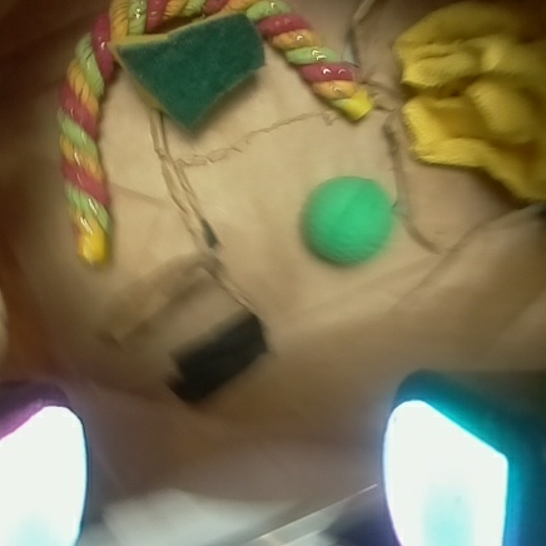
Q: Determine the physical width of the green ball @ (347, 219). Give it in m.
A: That'd be about 0.041m.
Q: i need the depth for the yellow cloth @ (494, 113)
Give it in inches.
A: The depth is 6.6in.
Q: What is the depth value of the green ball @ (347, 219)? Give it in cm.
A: Estimated at 17.7cm.
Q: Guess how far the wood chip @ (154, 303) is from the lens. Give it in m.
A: Its depth is about 0.186m.
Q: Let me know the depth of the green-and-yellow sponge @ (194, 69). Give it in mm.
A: Estimated at 170mm.
